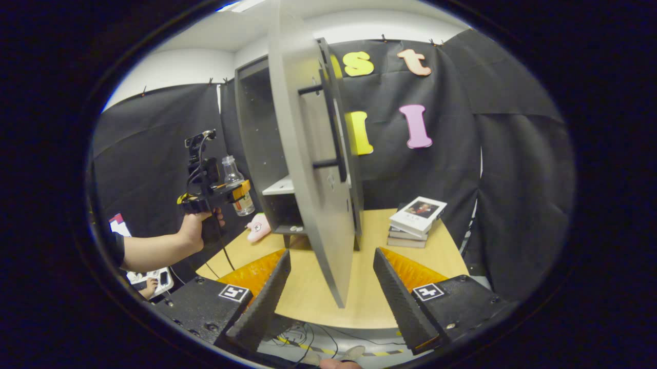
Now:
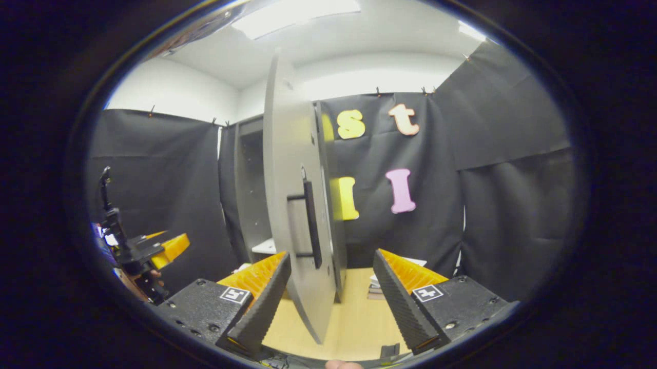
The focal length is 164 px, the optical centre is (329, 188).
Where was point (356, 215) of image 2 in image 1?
[370, 149]
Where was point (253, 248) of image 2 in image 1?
[264, 191]
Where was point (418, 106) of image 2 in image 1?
[427, 53]
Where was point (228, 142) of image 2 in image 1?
[228, 95]
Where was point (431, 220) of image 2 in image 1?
[448, 160]
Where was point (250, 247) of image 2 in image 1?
[260, 190]
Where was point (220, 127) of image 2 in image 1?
[219, 84]
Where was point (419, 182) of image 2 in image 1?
[434, 119]
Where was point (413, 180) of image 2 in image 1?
[429, 117]
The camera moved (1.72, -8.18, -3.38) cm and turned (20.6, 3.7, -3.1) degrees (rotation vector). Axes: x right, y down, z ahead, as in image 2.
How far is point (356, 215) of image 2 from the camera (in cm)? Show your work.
Match in image 1: (370, 149)
Lens distortion: too large to triangulate
Estimated depth ~ 97.0 cm
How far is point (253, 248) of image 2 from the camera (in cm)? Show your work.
Match in image 1: (264, 191)
Lens distortion: too large to triangulate
Estimated depth ~ 63.8 cm
